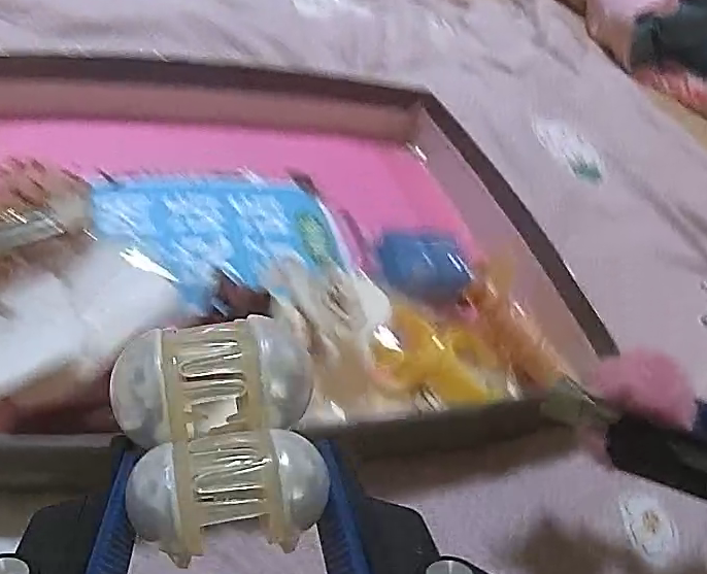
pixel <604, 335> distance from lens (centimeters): 28.3
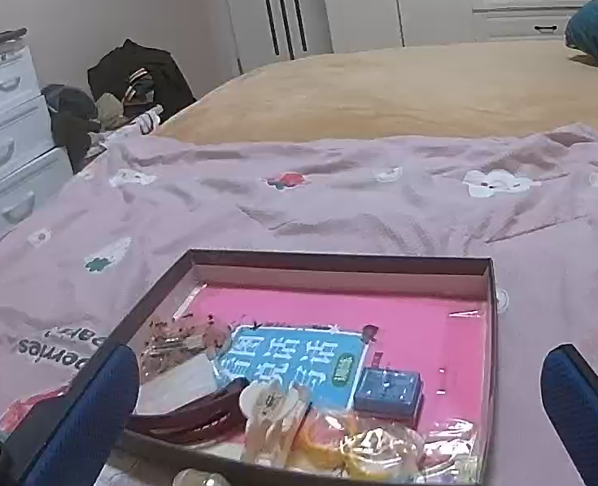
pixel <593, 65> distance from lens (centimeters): 113.5
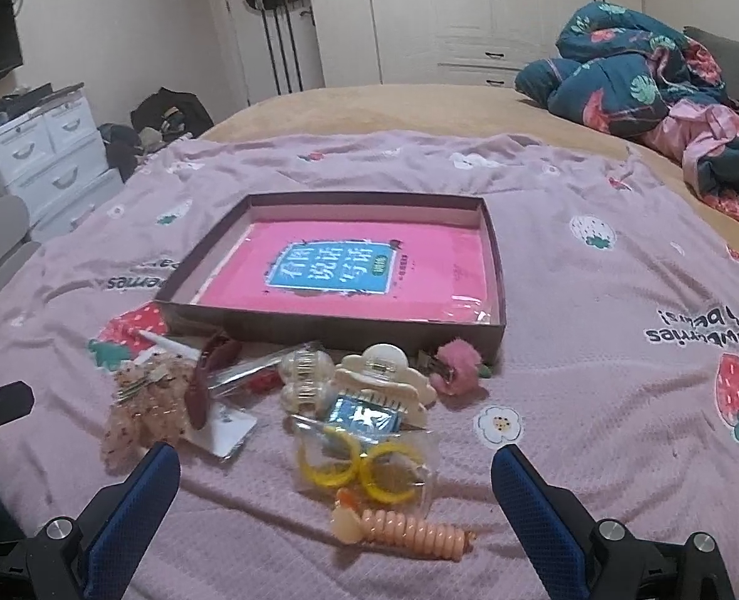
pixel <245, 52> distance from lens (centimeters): 277.3
